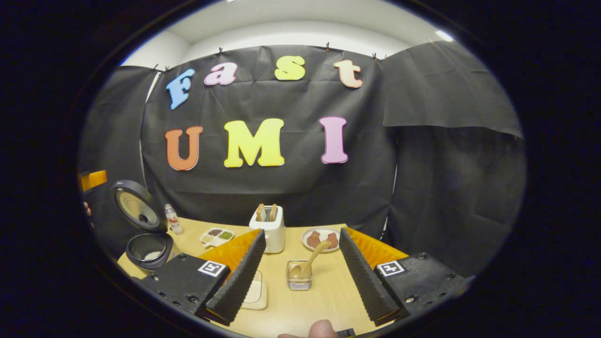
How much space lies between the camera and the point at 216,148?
0.806m

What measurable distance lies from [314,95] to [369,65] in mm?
697

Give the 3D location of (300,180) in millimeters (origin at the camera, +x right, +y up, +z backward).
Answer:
(0, -58, -892)

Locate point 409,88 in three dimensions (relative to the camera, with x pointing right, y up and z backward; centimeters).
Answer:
(72.3, 62.4, -65.1)

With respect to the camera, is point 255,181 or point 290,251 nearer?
point 290,251

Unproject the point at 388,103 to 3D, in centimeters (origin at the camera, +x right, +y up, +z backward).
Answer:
(66.3, 58.9, -89.7)

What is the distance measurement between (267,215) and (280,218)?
0.079 m

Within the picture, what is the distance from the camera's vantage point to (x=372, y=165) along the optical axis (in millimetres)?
933

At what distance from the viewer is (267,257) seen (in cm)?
51.5

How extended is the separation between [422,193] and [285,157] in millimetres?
867

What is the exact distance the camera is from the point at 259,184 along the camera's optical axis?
86.5 centimetres

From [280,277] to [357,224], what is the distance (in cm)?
73.5

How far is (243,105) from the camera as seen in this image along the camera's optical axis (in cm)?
81.0

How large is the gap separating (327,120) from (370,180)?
0.523 meters

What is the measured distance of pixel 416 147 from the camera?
2.364ft

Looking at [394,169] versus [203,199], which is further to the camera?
[394,169]

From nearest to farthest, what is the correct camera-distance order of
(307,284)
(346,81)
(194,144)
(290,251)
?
1. (307,284)
2. (290,251)
3. (194,144)
4. (346,81)

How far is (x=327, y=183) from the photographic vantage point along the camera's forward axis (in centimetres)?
91.6

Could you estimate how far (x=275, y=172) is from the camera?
0.875 metres

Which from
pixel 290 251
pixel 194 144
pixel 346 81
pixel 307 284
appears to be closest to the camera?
pixel 307 284

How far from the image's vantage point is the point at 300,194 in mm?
901

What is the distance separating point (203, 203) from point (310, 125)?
0.888 meters
